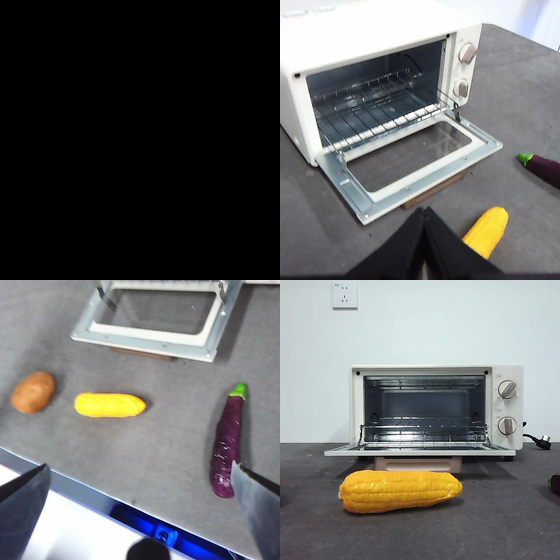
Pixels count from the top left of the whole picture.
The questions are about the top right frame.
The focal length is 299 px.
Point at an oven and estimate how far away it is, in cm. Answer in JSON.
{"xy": [359, 32], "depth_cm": 47.9}
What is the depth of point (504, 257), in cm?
43.3
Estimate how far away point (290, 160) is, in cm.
55.2
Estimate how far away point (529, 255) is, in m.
0.438
